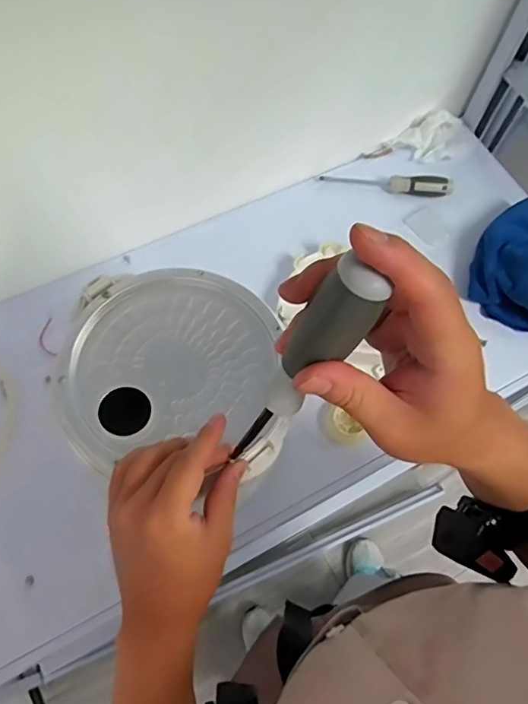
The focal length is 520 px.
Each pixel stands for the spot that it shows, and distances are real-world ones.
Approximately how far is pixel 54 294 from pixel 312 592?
3.849 ft

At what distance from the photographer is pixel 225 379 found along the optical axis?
0.434 metres

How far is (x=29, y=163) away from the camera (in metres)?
0.772

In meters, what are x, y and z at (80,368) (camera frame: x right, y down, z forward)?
(-0.150, 0.014, 0.426)

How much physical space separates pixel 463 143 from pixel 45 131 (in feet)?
2.041

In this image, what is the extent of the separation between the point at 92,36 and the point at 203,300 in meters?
0.500

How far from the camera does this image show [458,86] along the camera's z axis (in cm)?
84.2

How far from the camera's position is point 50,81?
757mm

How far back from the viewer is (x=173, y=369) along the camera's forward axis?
1.433 ft

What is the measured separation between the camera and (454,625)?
1.049 feet

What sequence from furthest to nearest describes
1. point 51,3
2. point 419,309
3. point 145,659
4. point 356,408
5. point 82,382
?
point 51,3 → point 82,382 → point 145,659 → point 356,408 → point 419,309

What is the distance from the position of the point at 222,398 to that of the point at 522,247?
0.483 meters

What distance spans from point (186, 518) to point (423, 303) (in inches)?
8.06

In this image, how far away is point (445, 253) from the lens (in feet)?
2.504

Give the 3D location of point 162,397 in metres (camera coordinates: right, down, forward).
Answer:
(-0.083, 0.038, 0.425)

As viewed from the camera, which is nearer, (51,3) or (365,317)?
(365,317)

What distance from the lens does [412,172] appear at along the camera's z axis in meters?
0.803

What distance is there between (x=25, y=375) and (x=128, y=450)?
0.292 meters

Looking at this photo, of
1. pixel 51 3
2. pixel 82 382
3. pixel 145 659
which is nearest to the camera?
pixel 145 659

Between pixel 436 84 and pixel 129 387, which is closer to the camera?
pixel 129 387

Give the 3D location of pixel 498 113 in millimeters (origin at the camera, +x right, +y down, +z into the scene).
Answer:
(369, -371, 865)

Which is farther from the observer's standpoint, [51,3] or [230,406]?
[51,3]

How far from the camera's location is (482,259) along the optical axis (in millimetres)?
714
